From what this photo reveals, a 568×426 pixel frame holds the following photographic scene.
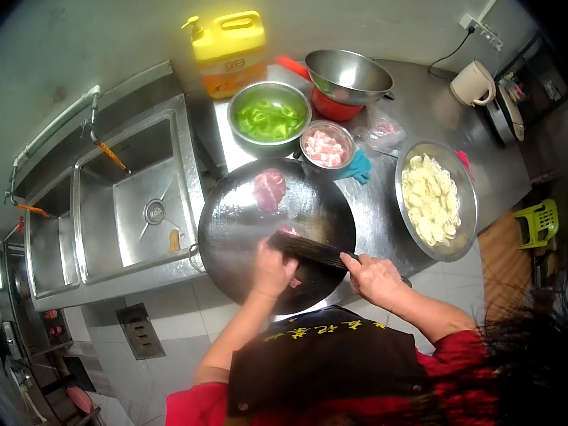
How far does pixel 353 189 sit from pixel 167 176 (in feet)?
2.382

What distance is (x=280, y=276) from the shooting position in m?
0.413

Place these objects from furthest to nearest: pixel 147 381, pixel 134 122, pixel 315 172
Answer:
pixel 147 381, pixel 134 122, pixel 315 172

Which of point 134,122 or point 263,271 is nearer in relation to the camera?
point 263,271

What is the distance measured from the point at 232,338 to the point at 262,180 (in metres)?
0.348

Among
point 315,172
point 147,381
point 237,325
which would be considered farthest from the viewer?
point 147,381

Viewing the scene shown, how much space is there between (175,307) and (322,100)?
1355 millimetres

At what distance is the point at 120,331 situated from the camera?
3.462ft

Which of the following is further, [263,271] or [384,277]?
[263,271]

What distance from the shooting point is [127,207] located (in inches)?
30.18

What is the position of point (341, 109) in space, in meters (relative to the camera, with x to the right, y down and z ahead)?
(0.177, -0.312, 0.591)

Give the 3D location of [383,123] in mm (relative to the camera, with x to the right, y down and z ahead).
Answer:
(311, -279, 586)

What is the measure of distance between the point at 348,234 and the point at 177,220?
64.2 centimetres

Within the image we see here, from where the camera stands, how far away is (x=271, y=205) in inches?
19.82

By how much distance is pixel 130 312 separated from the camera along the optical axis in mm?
1109

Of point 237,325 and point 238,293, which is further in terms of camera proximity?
point 238,293

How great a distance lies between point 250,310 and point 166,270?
271 mm

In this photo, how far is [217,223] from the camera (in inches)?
19.69

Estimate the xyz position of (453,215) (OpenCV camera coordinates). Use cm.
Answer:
(55.3, 0.0, 55.0)

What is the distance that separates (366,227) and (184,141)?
57.7 cm

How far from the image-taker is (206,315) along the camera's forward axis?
119.3cm

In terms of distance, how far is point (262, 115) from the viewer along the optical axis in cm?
58.0

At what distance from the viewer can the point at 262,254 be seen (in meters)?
0.434
